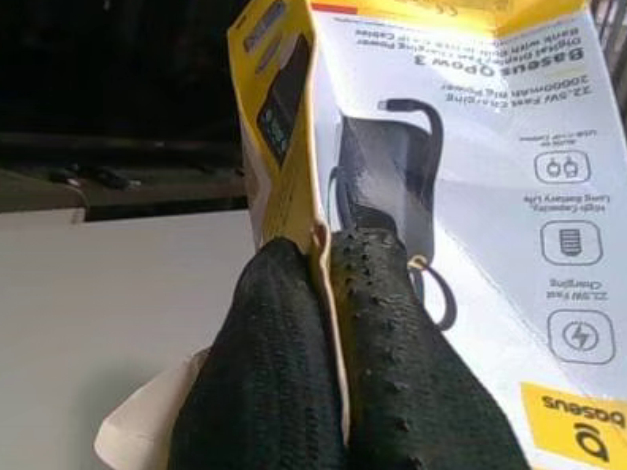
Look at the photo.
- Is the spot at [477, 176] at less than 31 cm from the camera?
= Yes
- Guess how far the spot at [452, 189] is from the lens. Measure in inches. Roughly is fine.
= 6
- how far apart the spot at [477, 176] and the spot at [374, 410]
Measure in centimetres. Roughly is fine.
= 9
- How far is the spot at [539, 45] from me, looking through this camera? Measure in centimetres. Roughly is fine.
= 16
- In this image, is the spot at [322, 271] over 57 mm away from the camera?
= Yes
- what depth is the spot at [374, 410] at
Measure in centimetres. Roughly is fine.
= 6
